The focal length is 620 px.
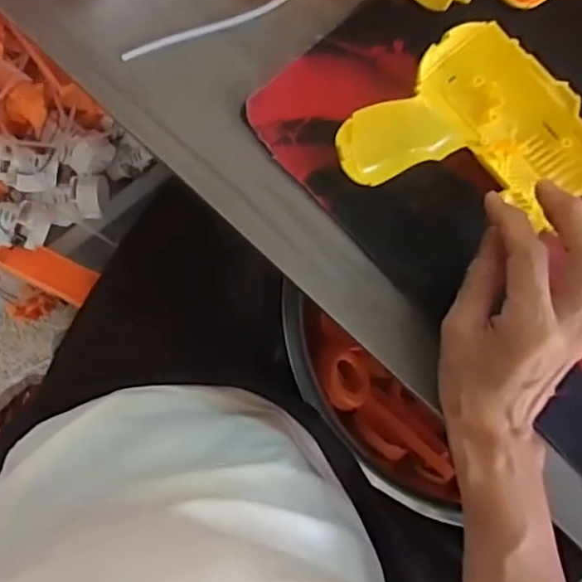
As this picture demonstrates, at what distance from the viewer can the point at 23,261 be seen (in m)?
0.527

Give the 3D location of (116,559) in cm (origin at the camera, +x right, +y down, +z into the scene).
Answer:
(-6.3, 9.4, 22.1)

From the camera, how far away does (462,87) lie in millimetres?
397

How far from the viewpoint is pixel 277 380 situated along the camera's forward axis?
0.547 m

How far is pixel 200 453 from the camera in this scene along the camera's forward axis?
0.393 meters

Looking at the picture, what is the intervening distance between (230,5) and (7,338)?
0.835 m

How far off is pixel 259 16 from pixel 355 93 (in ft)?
0.249

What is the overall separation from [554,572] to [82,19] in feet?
1.348

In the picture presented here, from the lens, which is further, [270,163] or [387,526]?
[387,526]

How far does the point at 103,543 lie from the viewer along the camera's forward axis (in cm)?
23.0

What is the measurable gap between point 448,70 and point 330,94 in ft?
0.249

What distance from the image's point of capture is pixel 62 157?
0.520 metres

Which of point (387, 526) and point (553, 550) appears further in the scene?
point (387, 526)

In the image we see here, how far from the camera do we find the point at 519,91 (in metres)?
0.386

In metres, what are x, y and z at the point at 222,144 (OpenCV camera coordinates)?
(-0.043, -0.090, 0.369)

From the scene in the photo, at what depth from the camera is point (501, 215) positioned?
34.7 cm

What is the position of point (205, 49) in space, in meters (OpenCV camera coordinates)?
(-0.053, -0.148, 0.361)

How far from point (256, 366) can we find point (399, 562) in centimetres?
18.4

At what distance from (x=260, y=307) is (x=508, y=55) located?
27.5 centimetres

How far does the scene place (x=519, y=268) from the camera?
0.333m
